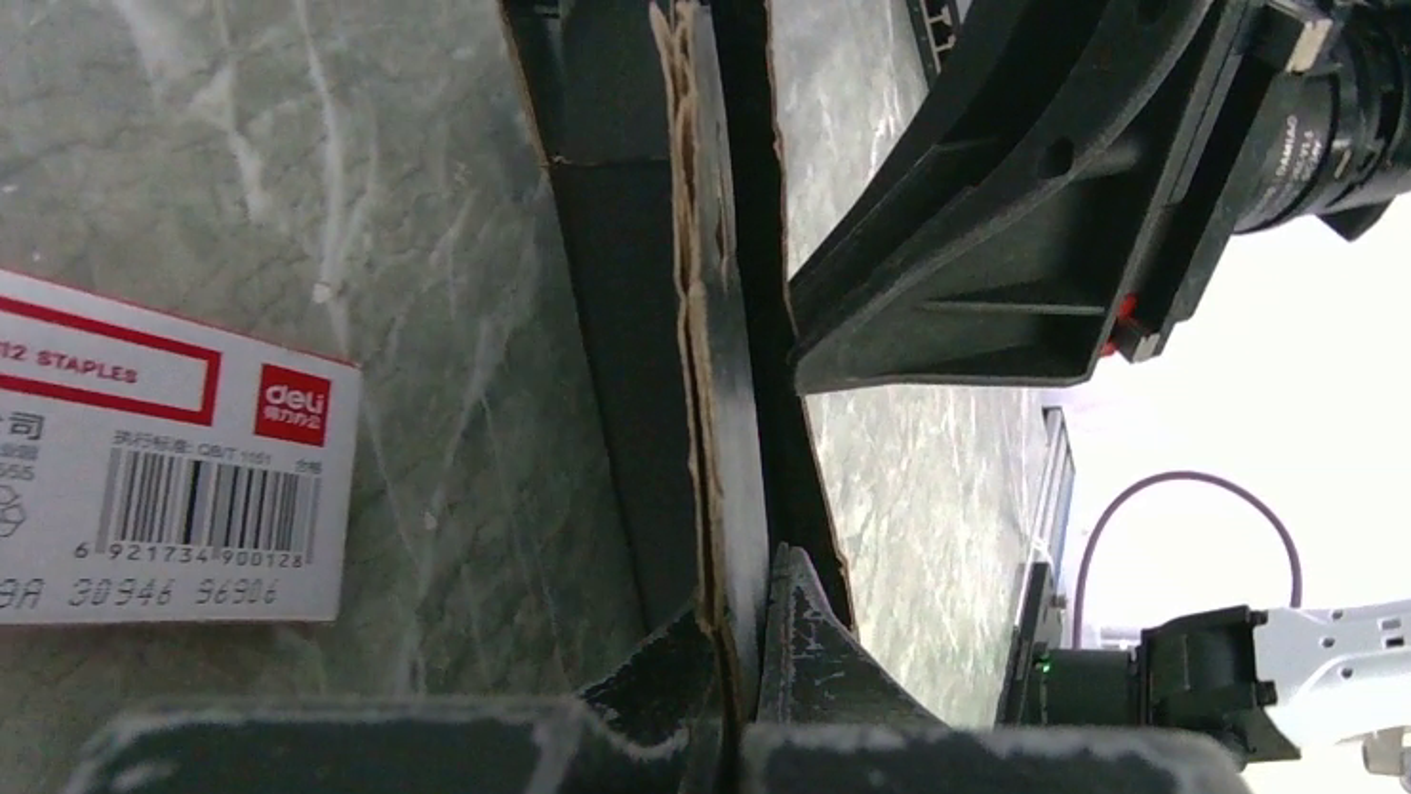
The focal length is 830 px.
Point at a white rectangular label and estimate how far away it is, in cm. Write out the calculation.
Location: (176, 423)
Opposite edges: (179, 318), (179, 619)
Span in the image = 619 - 318 = 301 px
Actual span ≈ 3.7 cm
Depth = focal length × actual span / span in the image = 830 × 3.7 / 301 = 10.2 cm
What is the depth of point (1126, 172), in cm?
18.1
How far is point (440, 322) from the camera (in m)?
0.155
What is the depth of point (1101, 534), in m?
0.809
